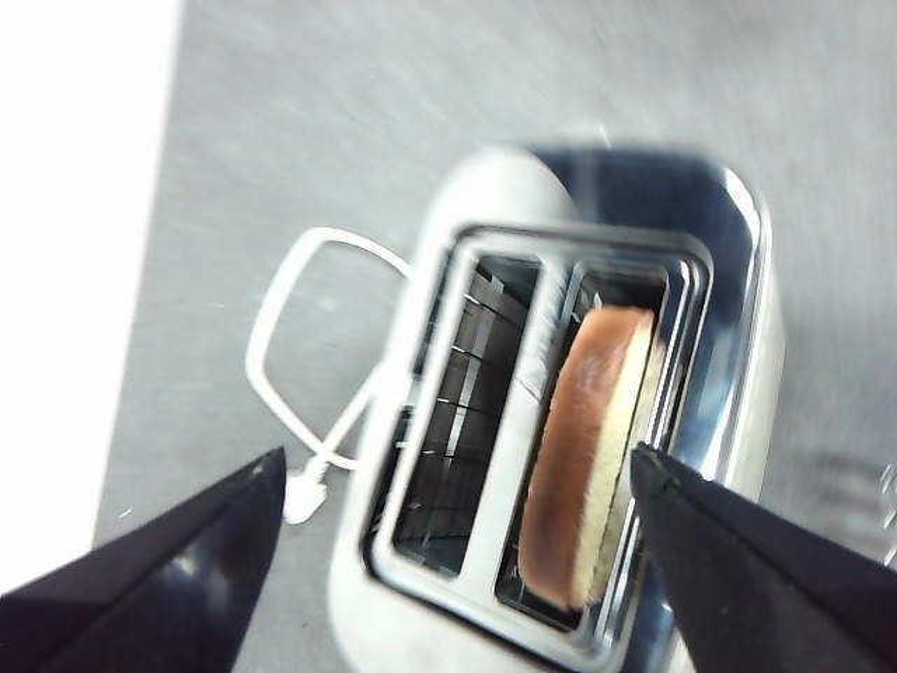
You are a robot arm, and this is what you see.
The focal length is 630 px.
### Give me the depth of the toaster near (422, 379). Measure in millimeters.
295 mm

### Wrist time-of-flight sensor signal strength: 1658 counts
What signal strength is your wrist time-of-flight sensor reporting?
1658 counts

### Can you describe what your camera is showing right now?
I'm looking down at a white and shiny metal two-slot toaster on a grey surface, with a piece of bread in one slot, a white power cord beside it and my dark gripper fingers at the lower edges.

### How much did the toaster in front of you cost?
I can't tell the toaster's price from a photo.

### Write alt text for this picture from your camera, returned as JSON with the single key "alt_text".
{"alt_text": "Top-down view of a two-slot toaster with bread in one slot, a white cord lying on a grey surface, and dark gripper fingers in the foreground."}

